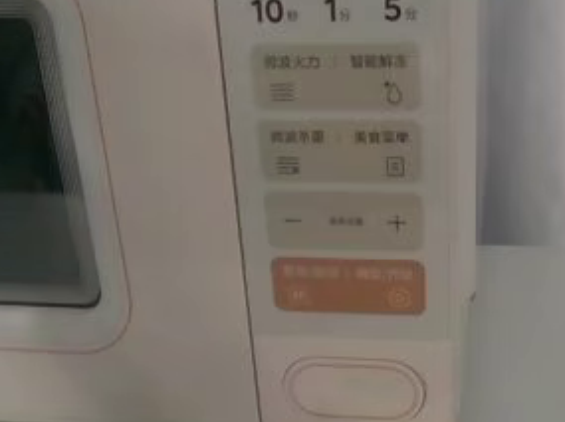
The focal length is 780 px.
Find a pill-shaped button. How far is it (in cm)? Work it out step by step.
Position in the image: (353, 391)
Edge pixels: (284, 385), (424, 391)
Size in pixels = sqrt((424 - 284)**2 + (391 - 385)**2) = 140 px
Physical size ~ 5.7 cm
Distance = focal length * physical size / size in pixels = 780 * 5.7 / 140 = 31.8 cm
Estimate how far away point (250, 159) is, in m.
0.282
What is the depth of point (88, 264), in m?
0.313
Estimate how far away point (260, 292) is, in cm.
30.2
